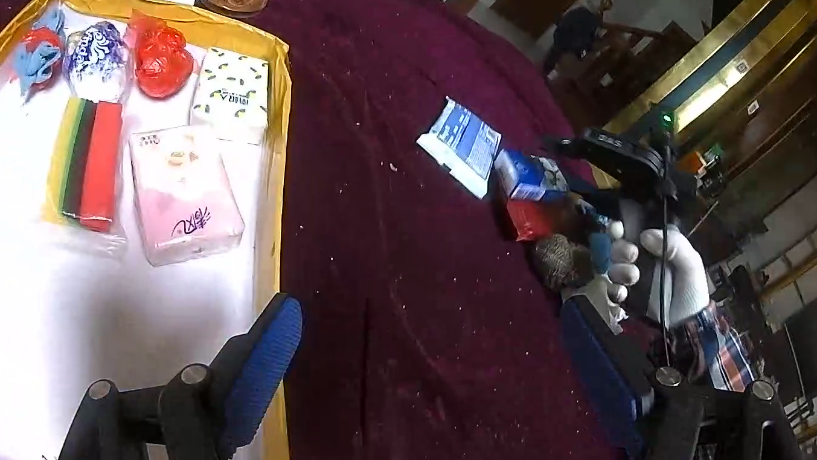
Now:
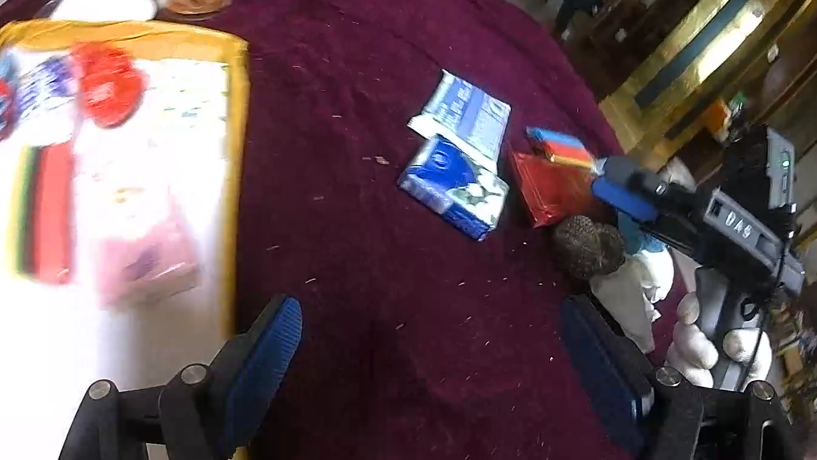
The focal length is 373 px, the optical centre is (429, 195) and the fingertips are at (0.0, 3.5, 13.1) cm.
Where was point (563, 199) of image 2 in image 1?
[543, 219]
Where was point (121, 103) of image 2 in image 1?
[172, 78]
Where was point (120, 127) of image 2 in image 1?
[167, 101]
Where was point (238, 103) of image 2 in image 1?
[280, 98]
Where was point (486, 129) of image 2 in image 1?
[481, 152]
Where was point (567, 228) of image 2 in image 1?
[546, 244]
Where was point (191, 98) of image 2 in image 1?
[237, 86]
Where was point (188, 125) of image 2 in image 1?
[234, 110]
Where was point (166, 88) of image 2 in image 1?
[213, 73]
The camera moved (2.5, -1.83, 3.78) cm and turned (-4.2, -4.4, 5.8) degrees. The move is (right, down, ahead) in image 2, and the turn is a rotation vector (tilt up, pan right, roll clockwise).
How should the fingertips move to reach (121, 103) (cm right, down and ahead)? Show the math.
Match in image 1: (172, 78)
Lens distortion: too large to triangulate
Estimated depth ≈ 16.3 cm
Right of the camera ≈ -18.8 cm
Down from the camera ≈ -5.6 cm
Offset = (right, down, depth) - fingertips = (-18.8, -5.6, 16.3) - (0.0, 3.5, 13.1) = (-18.8, -9.1, 3.2) cm
Between the fingers? no
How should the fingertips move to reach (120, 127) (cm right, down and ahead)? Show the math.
Match in image 1: (167, 101)
Lens distortion: too large to triangulate
Estimated depth ≈ 15.8 cm
Right of the camera ≈ -18.0 cm
Down from the camera ≈ -3.9 cm
Offset = (right, down, depth) - fingertips = (-18.0, -3.9, 15.8) - (0.0, 3.5, 13.1) = (-18.0, -7.4, 2.7) cm
Between the fingers? no
